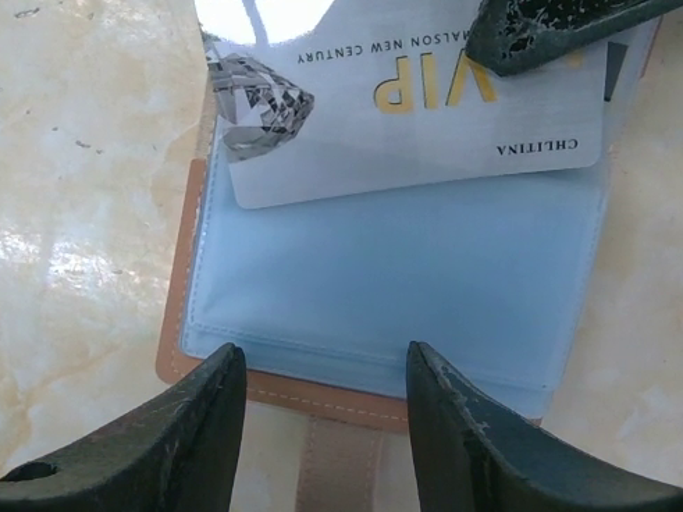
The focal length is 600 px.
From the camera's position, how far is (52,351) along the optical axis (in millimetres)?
155

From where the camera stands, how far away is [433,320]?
0.148 meters

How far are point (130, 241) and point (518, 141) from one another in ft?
0.321

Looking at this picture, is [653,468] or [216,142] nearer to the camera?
[216,142]

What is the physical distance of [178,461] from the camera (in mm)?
84

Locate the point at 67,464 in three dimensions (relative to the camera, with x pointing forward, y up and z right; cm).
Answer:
(7.6, -2.7, -3.5)

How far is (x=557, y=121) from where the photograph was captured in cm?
14.2

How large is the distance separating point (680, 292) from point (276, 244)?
11.0 centimetres

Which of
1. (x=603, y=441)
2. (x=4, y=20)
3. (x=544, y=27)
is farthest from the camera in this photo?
(x=603, y=441)

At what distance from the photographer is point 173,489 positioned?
0.081 metres

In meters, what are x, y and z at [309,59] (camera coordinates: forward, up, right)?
(0.136, 0.044, -0.007)

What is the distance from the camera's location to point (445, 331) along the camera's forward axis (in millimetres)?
149

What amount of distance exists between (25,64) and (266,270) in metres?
0.075

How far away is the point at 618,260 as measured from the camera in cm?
16.0

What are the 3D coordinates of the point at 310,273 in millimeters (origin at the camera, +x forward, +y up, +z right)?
(144, -4, -7)

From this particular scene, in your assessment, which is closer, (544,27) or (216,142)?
(544,27)

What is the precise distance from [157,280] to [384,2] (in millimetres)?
86

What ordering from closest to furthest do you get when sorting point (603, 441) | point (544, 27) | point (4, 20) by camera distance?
1. point (544, 27)
2. point (4, 20)
3. point (603, 441)

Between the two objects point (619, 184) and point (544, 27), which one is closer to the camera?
point (544, 27)

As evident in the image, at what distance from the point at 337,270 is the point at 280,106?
0.132ft

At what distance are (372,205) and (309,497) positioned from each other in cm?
7.6

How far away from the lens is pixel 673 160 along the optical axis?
15.6 centimetres

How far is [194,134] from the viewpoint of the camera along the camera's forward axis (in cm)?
14.8
